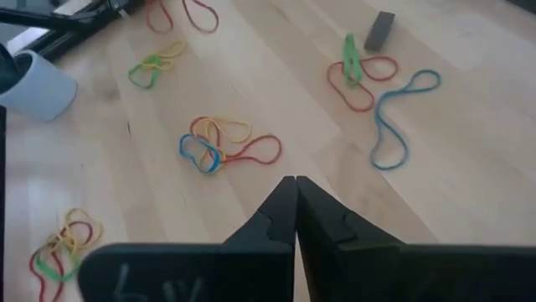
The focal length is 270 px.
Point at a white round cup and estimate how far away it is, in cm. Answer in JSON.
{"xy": [39, 96], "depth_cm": 42.9}
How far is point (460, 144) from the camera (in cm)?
25.8
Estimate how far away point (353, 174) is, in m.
0.277
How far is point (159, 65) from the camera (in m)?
0.442
